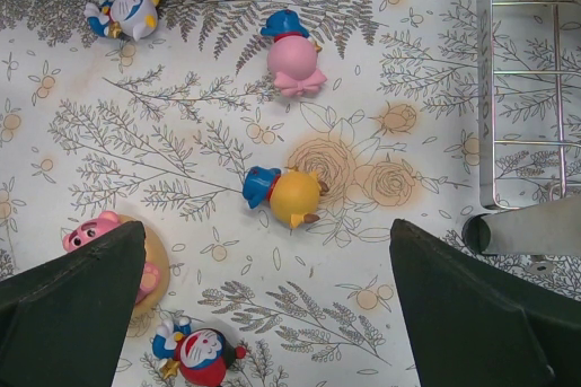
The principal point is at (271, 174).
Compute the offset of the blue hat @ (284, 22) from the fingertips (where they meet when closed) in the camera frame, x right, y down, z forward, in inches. (0.4, -4.3, 4.5)
